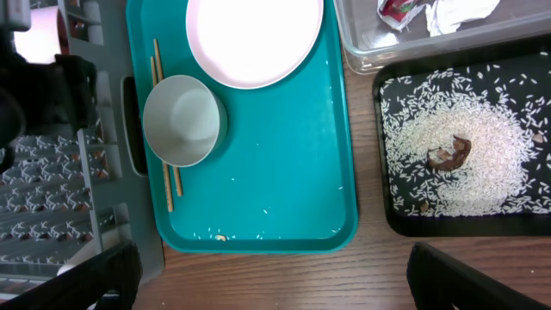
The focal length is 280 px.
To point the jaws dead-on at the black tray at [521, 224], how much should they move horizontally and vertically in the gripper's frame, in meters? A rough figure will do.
0.26 to the right; 0.12 down
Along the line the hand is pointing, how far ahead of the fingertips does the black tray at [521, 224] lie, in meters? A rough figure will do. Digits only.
0.17
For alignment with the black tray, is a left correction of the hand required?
nope
